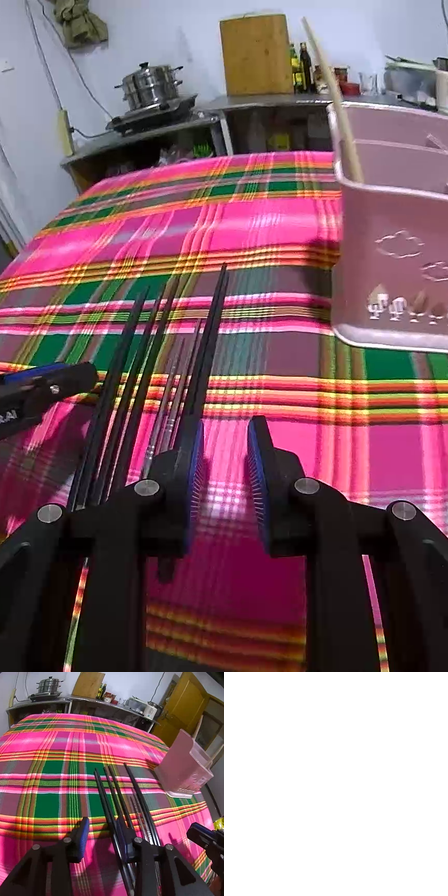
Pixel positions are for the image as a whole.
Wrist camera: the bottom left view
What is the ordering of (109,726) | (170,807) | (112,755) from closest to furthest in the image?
(170,807) < (112,755) < (109,726)

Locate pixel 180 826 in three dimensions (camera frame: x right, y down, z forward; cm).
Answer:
(15.0, 8.8, 18.0)

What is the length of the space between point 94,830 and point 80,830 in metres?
0.043

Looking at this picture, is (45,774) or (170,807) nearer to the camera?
(45,774)

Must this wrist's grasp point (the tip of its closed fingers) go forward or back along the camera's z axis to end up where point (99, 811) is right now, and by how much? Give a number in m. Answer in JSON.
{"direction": "forward", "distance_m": 0.019}

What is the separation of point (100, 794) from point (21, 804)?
12.5 centimetres

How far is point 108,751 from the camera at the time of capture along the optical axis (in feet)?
0.820

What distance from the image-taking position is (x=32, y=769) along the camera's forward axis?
14.6 centimetres

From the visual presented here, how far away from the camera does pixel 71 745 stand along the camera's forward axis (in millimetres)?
221

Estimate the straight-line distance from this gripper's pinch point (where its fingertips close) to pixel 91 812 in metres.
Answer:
0.024

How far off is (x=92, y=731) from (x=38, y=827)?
0.300 m

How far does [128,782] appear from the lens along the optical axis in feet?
0.669

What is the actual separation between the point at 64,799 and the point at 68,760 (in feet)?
0.282

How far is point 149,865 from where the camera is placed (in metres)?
0.050

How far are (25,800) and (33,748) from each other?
0.429ft

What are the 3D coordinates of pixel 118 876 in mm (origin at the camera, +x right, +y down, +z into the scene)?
(11, 114, 95)

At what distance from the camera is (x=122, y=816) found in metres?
0.151

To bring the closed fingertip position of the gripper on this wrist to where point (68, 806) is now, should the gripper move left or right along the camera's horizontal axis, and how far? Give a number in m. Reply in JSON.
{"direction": "left", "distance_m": 0.049}

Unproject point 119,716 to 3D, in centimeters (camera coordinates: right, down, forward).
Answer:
(13.2, -98.7, 131.9)

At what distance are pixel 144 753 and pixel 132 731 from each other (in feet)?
0.705

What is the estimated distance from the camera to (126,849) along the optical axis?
6.8cm

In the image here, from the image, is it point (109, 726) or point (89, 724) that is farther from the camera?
point (109, 726)

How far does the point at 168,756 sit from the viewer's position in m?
0.235

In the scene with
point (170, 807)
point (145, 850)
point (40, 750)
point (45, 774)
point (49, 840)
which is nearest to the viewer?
point (145, 850)

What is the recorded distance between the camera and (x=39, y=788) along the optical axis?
0.433 feet

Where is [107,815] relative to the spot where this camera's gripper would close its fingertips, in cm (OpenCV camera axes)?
(0.4, -0.1, 1.9)

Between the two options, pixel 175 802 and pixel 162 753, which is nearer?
pixel 175 802
